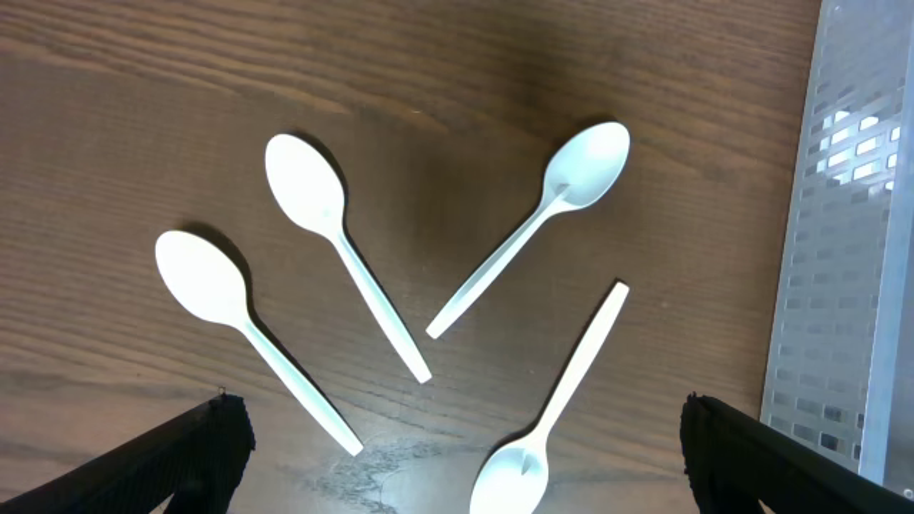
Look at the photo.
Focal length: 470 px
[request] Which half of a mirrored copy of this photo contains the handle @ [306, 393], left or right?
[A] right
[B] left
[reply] [A] right
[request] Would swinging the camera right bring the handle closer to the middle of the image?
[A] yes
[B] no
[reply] [B] no
